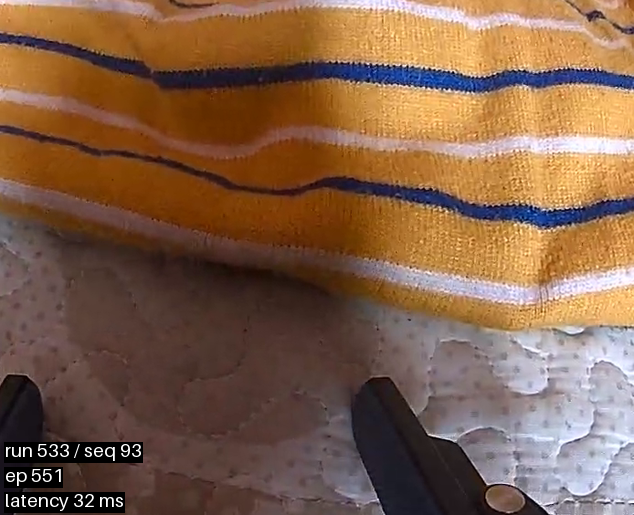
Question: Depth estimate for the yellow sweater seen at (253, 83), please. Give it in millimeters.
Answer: 144

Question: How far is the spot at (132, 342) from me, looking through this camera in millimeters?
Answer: 127

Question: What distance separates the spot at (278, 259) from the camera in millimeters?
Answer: 134

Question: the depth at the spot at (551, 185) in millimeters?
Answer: 142

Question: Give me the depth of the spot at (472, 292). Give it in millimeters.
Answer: 133

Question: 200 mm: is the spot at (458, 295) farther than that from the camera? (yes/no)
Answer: No

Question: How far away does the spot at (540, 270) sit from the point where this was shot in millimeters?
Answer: 136

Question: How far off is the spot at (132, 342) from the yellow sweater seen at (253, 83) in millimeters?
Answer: 74

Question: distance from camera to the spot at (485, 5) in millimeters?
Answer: 154

